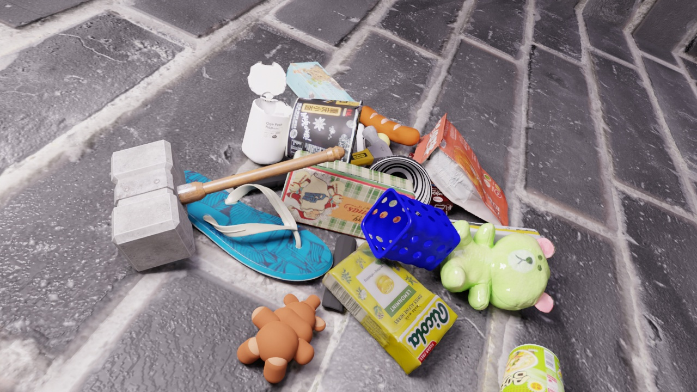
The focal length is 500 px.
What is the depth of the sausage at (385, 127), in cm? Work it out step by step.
Edge pixels: (360, 113), (418, 142)
Physical size across the line of sight ≈ 13.5 cm
Size in the image = √((418 − 360)² + (142 − 113)²) = 65 px
Distance = focal length × physical size / size in the image = 500 × 13.5 / 65 = 103.8 cm
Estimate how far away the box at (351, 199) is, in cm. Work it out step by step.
Edge pixels: (299, 169), (413, 197)
Physical size across the line of sight ≈ 19.0 cm
Size in the image = √((413 − 299)² + (197 − 169)²) = 117 px
Distance = focal length × physical size / size in the image = 500 × 19.0 / 117 = 81.2 cm
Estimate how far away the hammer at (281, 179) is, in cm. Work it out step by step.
Edge pixels: (254, 183), (390, 141)
Physical size across the line of sight ≈ 25.7 cm
Size in the image = √((390 − 254)² + (183 − 141)²) = 142 px
Distance = focal length × physical size / size in the image = 500 × 25.7 / 142 = 90.5 cm
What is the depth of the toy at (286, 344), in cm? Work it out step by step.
Edge pixels: (311, 295), (275, 383)
Physical size across the line of sight ≈ 12.4 cm
Size in the image = √((311 − 275)² + (383 − 295)²) = 95 px
Distance = focal length × physical size / size in the image = 500 × 12.4 / 95 = 65.3 cm
